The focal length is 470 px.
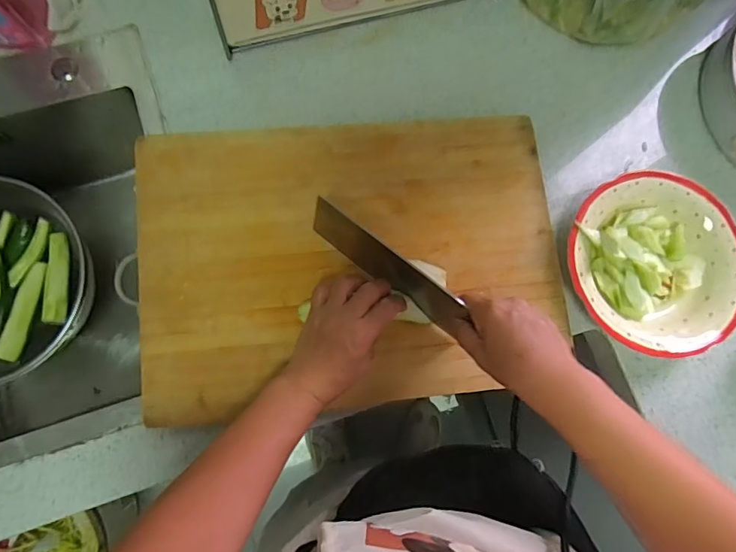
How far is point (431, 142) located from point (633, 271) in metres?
0.268

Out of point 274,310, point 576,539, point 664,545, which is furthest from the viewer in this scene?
point 274,310

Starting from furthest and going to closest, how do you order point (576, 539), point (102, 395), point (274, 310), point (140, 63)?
point (102, 395) > point (140, 63) > point (274, 310) > point (576, 539)

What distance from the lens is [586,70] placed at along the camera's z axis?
24.18 inches

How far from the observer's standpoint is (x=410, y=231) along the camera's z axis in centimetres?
52.7

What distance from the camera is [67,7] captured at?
1.793 ft

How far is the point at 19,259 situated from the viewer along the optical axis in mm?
612

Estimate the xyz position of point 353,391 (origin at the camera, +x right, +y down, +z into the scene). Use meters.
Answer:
(-0.015, 0.123, 0.503)

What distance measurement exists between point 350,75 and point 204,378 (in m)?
0.394

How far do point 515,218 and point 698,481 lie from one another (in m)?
0.310

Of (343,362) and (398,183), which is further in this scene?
(398,183)

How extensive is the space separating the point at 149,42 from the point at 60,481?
49.7cm

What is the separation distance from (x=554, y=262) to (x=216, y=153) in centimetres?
40.0

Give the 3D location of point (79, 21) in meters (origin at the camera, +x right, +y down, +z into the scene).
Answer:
(-0.339, -0.298, 0.552)

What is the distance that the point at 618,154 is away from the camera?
59.3 centimetres

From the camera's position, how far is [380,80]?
0.585m

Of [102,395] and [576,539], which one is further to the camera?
[102,395]

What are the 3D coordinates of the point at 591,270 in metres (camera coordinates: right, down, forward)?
(0.251, -0.006, 0.536)

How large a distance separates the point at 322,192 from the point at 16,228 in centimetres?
42.6

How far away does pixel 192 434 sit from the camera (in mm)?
488

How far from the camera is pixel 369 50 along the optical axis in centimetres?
58.9

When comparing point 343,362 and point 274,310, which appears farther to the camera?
point 274,310

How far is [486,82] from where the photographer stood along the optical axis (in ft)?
1.982
